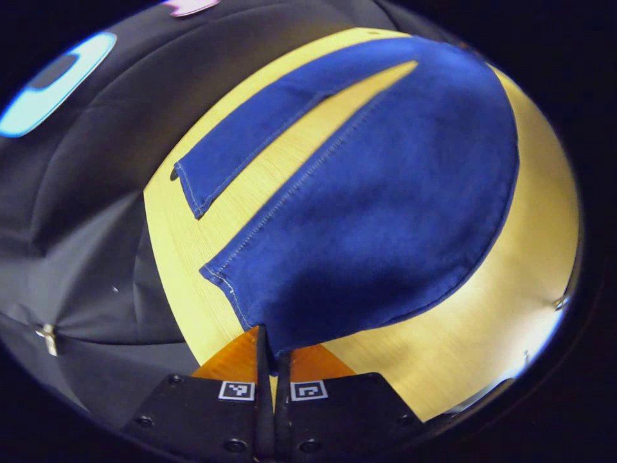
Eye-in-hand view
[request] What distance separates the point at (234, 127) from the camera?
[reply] 24.5 centimetres
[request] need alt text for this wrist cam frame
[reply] A gripper reaches toward a blue garment lying on a light wooden surface, with black fabric behind it.
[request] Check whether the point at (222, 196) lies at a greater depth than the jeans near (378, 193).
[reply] Yes
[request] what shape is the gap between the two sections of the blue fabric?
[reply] It's a long, narrow wedge that tapers to a point.
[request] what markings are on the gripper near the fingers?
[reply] Black and white square fiducial tags
